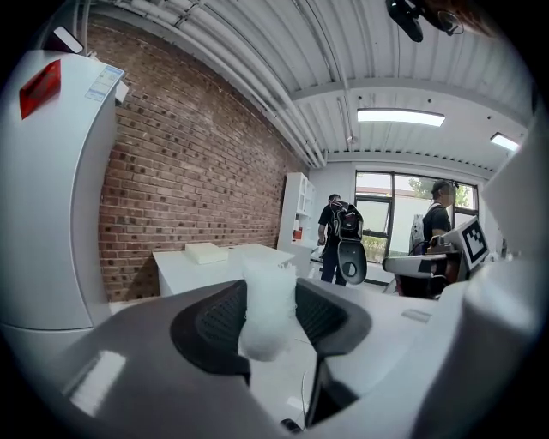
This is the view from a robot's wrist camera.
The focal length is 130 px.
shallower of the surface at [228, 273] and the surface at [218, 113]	the surface at [228, 273]
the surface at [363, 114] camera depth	1.18 meters
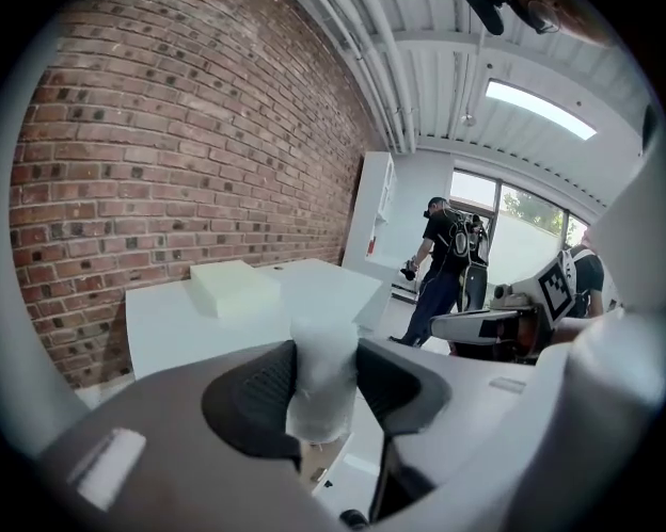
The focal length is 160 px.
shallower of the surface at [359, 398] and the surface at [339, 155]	the surface at [359, 398]
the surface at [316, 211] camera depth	1.19 meters
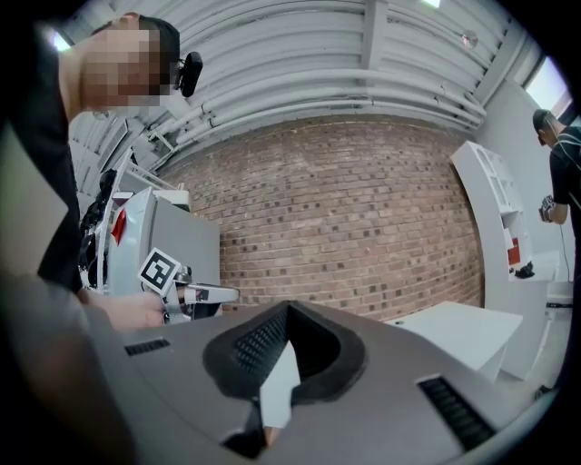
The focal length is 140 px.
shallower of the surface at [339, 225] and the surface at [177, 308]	the surface at [177, 308]
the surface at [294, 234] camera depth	0.89 meters
